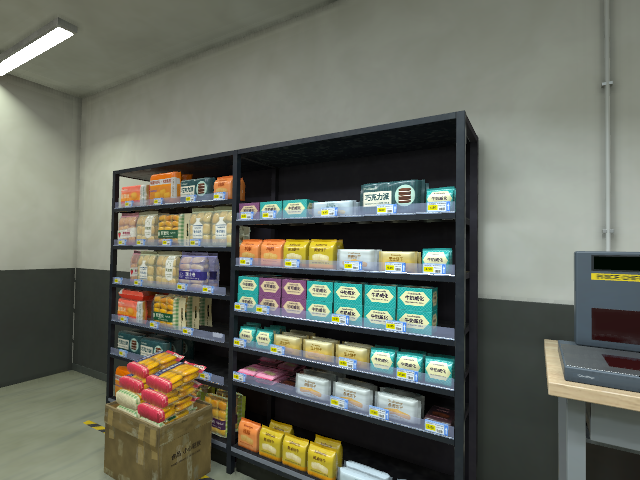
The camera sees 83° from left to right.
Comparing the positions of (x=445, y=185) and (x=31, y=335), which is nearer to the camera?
(x=445, y=185)

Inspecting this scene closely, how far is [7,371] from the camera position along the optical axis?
3.121 metres

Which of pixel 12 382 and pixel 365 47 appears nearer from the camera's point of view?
pixel 365 47

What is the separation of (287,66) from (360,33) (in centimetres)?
51.6

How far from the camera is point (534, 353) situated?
5.192 ft

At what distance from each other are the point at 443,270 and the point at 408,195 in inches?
13.32

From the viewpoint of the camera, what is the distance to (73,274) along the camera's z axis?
356.7cm

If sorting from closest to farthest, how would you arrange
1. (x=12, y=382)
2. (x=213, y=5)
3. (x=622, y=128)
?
(x=622, y=128) → (x=213, y=5) → (x=12, y=382)

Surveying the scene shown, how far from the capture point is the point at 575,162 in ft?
5.035

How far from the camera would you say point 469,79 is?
1.762m

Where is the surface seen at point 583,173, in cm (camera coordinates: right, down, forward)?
(110.6, -27.9, 151.9)

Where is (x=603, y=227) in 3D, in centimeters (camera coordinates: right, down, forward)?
(115.8, -5.1, 148.0)

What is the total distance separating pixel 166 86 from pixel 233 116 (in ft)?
2.772

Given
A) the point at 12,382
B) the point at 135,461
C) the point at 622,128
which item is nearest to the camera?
the point at 622,128

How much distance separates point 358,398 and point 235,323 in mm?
777

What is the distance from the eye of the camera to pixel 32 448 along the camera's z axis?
216.9cm

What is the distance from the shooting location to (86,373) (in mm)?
3417

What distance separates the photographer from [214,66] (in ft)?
8.786

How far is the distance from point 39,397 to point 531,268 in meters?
3.618

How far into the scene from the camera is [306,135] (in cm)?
224.1

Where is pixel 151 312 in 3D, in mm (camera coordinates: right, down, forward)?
(-1156, 498, 2485)

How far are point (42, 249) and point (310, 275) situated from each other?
277.8 centimetres

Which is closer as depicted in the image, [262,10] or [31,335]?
[262,10]
